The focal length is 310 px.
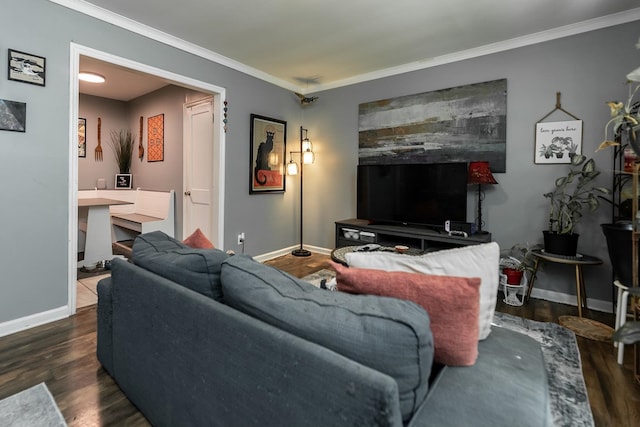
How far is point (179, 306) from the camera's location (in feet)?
3.72

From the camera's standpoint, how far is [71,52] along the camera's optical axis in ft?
8.07

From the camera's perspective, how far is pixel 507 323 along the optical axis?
8.04ft

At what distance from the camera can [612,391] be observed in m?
1.67

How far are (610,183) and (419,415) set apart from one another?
3.07 m

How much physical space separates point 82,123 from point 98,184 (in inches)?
38.4

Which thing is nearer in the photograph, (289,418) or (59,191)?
(289,418)

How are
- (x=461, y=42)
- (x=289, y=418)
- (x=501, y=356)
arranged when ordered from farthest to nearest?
1. (x=461, y=42)
2. (x=501, y=356)
3. (x=289, y=418)

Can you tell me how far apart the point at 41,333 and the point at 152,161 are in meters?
3.25

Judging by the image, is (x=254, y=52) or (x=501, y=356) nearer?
(x=501, y=356)

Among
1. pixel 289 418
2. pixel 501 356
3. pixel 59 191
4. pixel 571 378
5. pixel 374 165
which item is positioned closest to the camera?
pixel 289 418

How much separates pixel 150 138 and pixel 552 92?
528cm

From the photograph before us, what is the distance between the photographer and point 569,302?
9.48ft

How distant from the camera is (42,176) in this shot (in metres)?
2.37

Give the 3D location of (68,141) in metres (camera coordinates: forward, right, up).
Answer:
(2.47, -1.98, 0.57)

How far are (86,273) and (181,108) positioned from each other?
2.41m

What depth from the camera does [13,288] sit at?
7.45 feet

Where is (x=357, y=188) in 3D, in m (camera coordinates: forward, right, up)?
(4.00, 0.48, 0.32)

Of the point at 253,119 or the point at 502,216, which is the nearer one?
the point at 502,216

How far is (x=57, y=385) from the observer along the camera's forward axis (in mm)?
1664

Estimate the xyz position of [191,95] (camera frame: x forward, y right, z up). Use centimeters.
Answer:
(420, -172, 158)

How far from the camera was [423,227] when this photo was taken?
3.53 metres

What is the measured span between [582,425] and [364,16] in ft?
9.90
